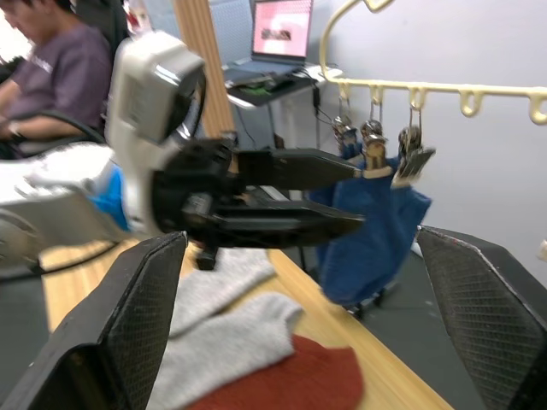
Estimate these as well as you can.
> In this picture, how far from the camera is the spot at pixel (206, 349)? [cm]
36.5
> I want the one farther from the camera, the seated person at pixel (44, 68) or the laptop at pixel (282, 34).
laptop
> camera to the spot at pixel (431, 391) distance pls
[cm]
31.8
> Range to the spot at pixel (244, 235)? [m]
0.173
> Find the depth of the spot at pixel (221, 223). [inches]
6.9
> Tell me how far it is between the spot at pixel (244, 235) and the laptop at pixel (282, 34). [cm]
136.8
